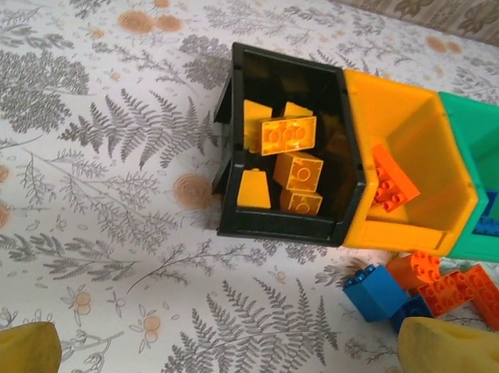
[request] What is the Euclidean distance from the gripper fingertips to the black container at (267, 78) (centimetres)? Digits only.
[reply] 31.4
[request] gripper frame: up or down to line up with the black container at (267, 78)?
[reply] up
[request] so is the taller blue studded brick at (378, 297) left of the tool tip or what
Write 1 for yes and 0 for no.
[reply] 0
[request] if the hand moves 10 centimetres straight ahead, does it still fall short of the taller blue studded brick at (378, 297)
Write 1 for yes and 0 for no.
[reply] 1
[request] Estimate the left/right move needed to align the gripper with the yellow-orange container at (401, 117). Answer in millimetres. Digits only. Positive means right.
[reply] 208
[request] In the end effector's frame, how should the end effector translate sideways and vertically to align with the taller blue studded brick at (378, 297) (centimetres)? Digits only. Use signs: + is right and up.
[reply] [13.7, -13.0]
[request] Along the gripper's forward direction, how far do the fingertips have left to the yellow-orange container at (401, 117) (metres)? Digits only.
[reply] 0.339
